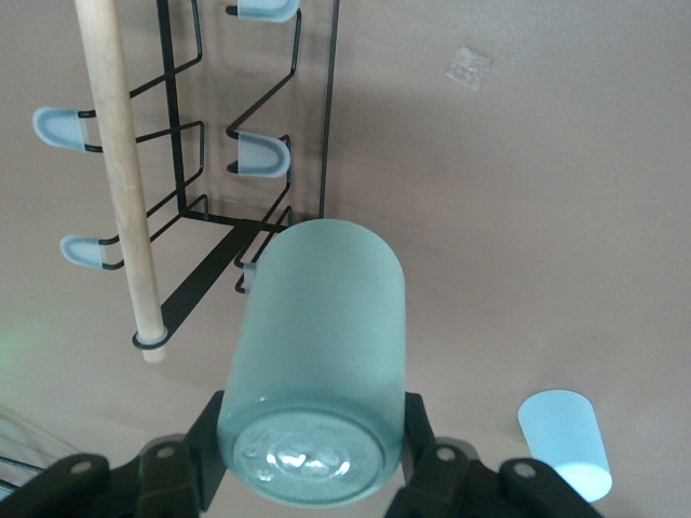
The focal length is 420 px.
1. Tell me how far into the scene the pale green cup near column 319, row 367 sits, measured from the camera. Tell me briefly.
115 mm, roughly.
2. What is the Euclidean distance between the pale green cup near column 319, row 367 and the light blue cup near column 565, row 440? Tell me briefly.
Somewhere around 378 mm.
3. What's the z-distance of the light blue cup near column 565, row 440 from the camera? Tell me briefly.
393 mm or so.
4. Tell me how far into the scene point column 504, row 193 sits, measured from the camera. Tell me briefly.
The camera is 341 mm from point column 504, row 193.
5. What is the distance between the camera and point column 34, row 310? Tell me briefly.
486 mm or so.
6. which is deeper point column 567, row 62 or point column 342, row 317
Tell me briefly.
Point column 567, row 62.
7. Along the camera's depth axis, how much farther is point column 145, row 410 than point column 627, row 308? Tell me briefly.
Depth difference is 175 mm.
